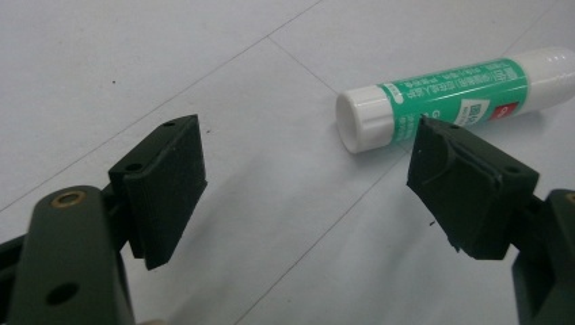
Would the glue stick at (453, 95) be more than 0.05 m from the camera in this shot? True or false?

true

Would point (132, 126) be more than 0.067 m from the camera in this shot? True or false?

true

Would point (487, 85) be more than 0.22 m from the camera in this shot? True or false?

false

